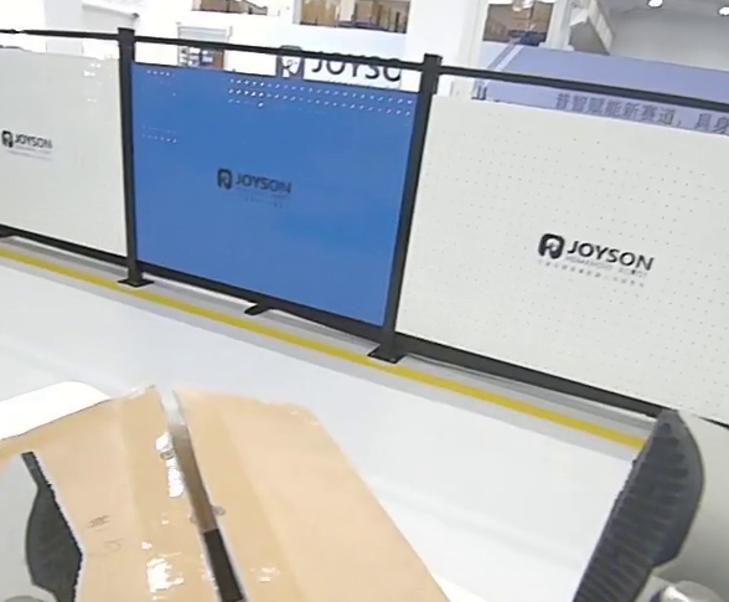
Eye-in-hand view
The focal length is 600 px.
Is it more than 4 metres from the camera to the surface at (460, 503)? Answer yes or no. no
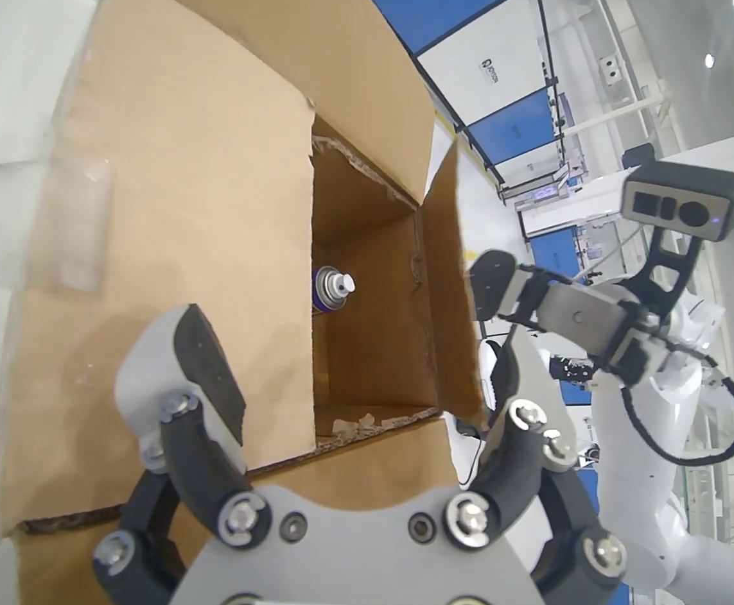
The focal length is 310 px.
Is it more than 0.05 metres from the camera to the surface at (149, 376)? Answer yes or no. yes
